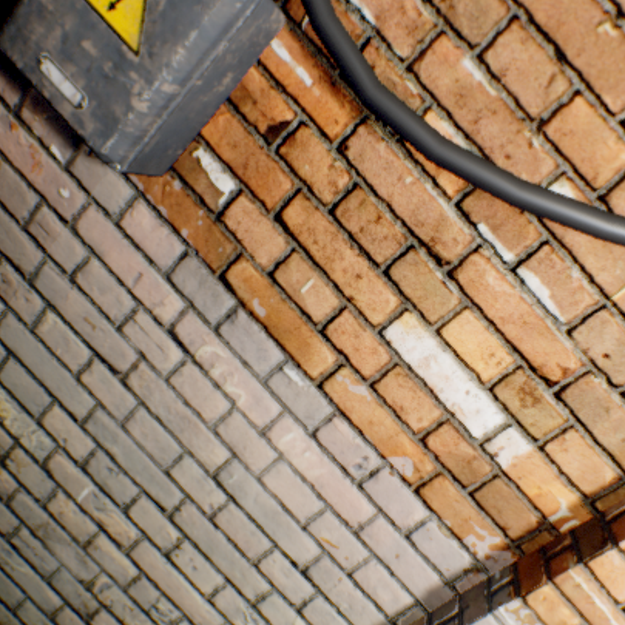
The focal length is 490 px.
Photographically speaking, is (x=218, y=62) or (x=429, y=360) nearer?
(x=218, y=62)

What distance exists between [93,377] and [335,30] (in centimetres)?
94

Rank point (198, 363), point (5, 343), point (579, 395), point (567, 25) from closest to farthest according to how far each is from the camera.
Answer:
point (567, 25), point (579, 395), point (198, 363), point (5, 343)

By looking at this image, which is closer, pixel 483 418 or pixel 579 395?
pixel 579 395

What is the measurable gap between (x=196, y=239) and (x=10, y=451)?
31.8 inches

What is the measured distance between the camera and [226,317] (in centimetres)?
111

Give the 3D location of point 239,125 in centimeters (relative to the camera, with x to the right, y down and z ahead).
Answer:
(-13, -36, 100)

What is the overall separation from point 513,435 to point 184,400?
2.43 feet

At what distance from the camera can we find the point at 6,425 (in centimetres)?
138

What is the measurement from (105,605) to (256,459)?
681mm

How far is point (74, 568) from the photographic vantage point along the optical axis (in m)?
1.41

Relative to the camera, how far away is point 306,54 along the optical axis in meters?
0.93

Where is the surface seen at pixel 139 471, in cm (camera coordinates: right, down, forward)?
(-42, 40, 128)

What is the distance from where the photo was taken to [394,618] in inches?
44.6

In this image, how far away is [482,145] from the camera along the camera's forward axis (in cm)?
85

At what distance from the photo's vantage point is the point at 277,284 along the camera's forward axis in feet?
3.45

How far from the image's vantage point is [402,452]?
3.41 ft

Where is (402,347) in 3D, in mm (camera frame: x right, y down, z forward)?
(186, 74, 987)

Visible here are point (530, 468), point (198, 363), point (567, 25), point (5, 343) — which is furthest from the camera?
point (5, 343)

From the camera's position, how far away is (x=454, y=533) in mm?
1039

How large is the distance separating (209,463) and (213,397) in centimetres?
17

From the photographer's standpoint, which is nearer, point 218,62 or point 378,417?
point 218,62

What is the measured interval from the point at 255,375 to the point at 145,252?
0.36 meters
